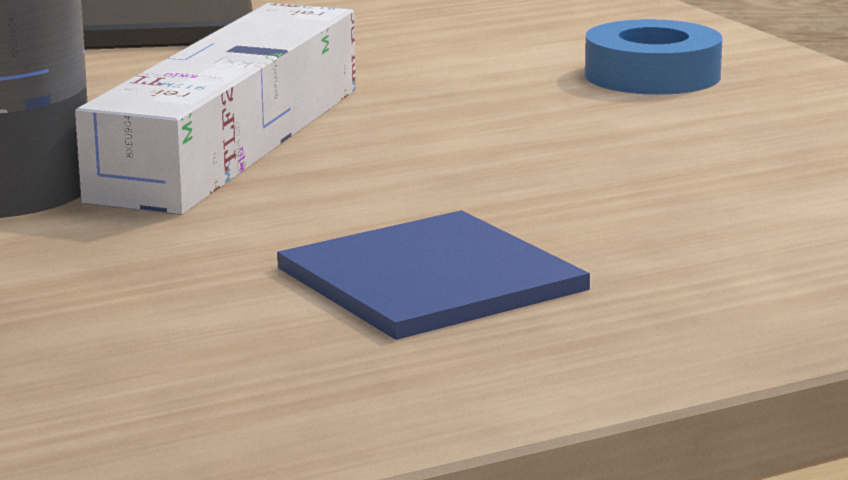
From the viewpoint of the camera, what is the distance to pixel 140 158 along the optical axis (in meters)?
0.739

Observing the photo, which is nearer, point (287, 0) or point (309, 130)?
point (309, 130)

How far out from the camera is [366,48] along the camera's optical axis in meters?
0.968

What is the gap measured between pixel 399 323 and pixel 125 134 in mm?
163

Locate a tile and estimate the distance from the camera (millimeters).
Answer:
[431, 273], 667 millimeters

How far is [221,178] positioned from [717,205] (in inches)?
7.45

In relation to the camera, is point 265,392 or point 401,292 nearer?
point 265,392

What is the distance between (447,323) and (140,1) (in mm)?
427

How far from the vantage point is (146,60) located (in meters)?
0.950

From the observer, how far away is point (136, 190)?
744mm

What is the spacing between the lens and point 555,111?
865mm

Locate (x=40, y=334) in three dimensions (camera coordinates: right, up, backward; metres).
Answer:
(-0.122, -0.030, -0.636)

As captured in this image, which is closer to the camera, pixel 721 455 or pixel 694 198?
pixel 721 455

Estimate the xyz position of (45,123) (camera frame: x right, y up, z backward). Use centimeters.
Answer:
(-14.0, 4.3, -73.8)

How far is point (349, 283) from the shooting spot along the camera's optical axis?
659 mm

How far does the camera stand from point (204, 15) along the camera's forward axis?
982mm

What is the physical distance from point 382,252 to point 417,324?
0.059m

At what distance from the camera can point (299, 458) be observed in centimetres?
55.2
